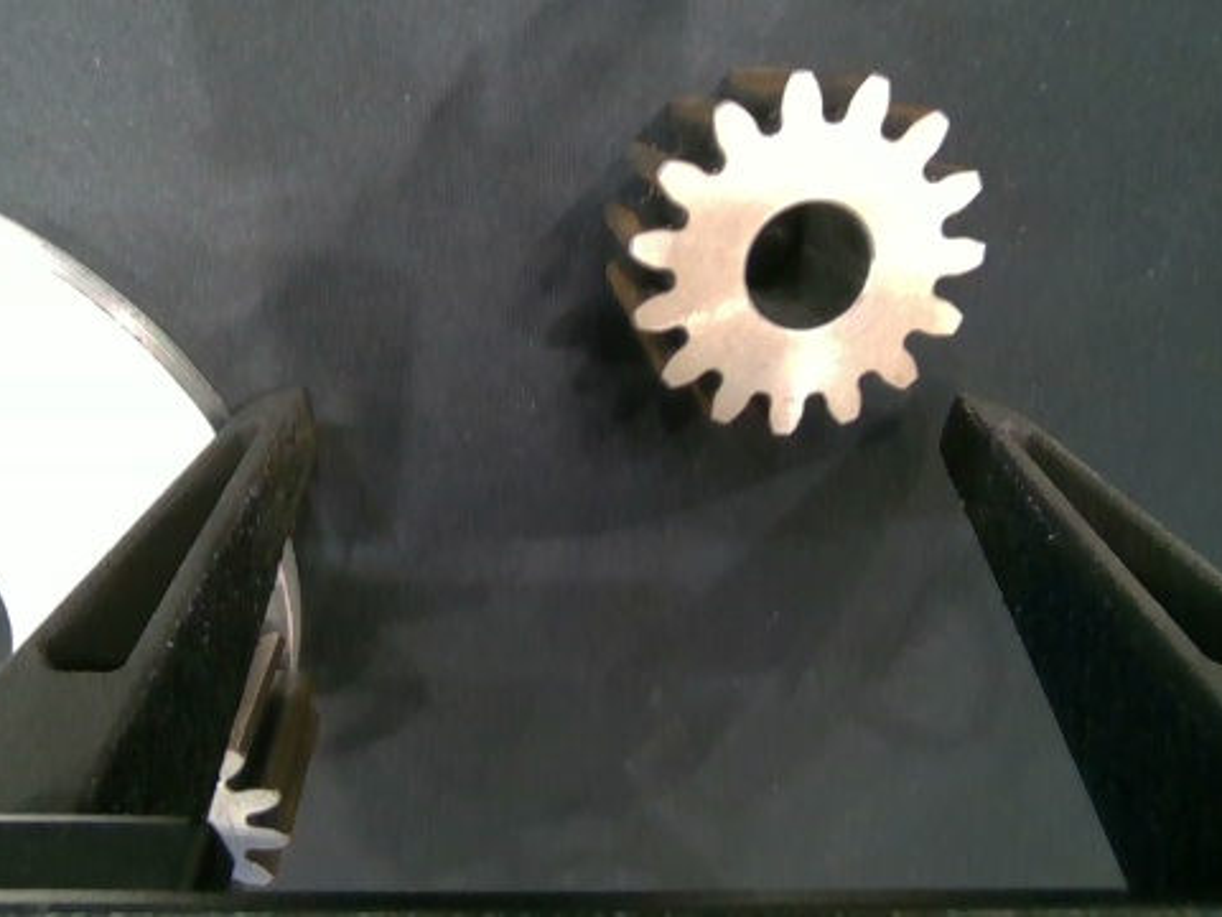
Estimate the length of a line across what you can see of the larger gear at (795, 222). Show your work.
True span ≈ 4.3 cm
Endpoints: (795, 72), (795, 429)
Apparent span = 429 − 72 = 357 px
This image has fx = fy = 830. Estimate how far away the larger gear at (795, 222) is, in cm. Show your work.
Distance from the camera = focal length × true span / apparent span = 830 × 4.3 / 357 = 10.0 cm
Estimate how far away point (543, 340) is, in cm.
11.7
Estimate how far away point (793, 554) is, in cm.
13.7
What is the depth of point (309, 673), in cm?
14.1
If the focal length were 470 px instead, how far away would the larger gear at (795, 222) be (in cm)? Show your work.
Distance from the camera = focal length × true span / apparent span = 470 × 4.3 / 357 = 5.7 cm
